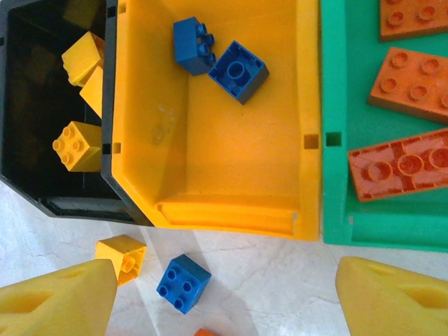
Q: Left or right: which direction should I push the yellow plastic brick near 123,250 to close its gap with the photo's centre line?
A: right
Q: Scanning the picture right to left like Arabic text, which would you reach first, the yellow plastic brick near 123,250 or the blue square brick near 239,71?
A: the blue square brick
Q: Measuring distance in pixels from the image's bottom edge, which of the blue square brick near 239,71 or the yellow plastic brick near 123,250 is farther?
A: the blue square brick
